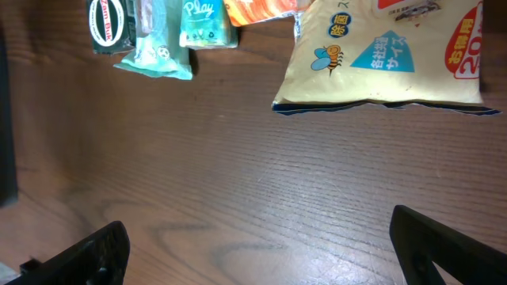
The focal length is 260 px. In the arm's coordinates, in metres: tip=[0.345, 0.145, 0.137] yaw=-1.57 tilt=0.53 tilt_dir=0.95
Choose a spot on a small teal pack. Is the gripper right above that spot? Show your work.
Small teal pack: pixel (208, 31)
Spot straight below the gripper: (324, 161)
Offset right in the image ≈ -0.096 m
Offset up in the image ≈ 0.112 m
Image right, in the arm's axes = (cos(yaw), sin(yaw)) = (cos(-1.57), sin(-1.57)) = (0.001, -1.000)
Image up, in the arm's axes = (-sin(yaw), cos(yaw)) = (1.000, 0.001)
Move = offset right × image right + offset up × image up = -0.096 × (0.001, -1.000) + 0.112 × (1.000, 0.001) = (0.112, 0.096) m
New position = tip + move = (0.345, 0.145) + (0.112, 0.096) = (0.457, 0.241) m
Distance to move = √(0.112² + 0.096²) = 0.148 m
Lined up (within 0.02 m)? 0.148 ≥ 0.02, so no
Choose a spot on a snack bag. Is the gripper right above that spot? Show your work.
Snack bag: pixel (391, 60)
Spot straight below the gripper: (324, 161)
Offset right in the image ≈ 0.045 m
Offset up in the image ≈ 0.072 m
Image right, in the arm's axes = (cos(yaw), sin(yaw)) = (cos(-1.57), sin(-1.57)) = (0.001, -1.000)
Image up, in the arm's axes = (-sin(yaw), cos(yaw)) = (1.000, 0.001)
Move = offset right × image right + offset up × image up = 0.045 × (0.001, -1.000) + 0.072 × (1.000, 0.001) = (0.072, -0.045) m
New position = tip + move = (0.345, 0.145) + (0.072, -0.045) = (0.417, 0.100) m
Distance to move = √(0.072² + (-0.045)²) = 0.085 m
Lined up (within 0.02 m)? 0.085 ≥ 0.02, so no
